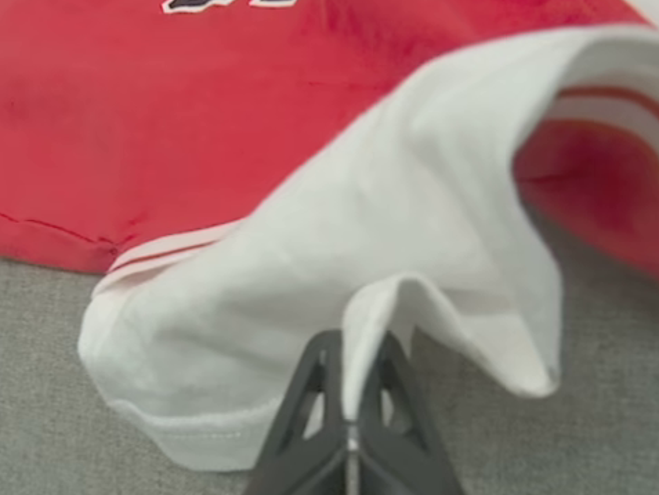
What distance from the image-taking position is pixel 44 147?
0.254 meters

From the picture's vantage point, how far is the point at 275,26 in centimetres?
19.9

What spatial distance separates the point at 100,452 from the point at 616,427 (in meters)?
0.144

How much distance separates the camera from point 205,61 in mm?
209

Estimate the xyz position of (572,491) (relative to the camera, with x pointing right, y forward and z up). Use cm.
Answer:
(4.3, 11.7, -4.3)

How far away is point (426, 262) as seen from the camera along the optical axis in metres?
0.098

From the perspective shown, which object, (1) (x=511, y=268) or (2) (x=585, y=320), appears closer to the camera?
(1) (x=511, y=268)

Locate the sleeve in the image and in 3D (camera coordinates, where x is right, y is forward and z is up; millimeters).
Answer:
(399, 228), at (10, 98, 3)

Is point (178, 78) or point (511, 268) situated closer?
point (511, 268)

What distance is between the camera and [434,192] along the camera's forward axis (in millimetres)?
94

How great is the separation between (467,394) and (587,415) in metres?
0.023

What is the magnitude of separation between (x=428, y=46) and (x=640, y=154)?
0.220 feet

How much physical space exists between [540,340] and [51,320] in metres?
0.179

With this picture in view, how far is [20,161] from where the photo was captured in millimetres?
261

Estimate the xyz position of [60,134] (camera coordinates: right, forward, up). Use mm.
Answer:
(-97, 248, 40)

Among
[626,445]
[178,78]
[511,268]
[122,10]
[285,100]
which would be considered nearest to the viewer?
[511,268]

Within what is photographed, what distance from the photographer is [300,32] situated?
0.628ft

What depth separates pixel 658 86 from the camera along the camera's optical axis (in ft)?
0.281
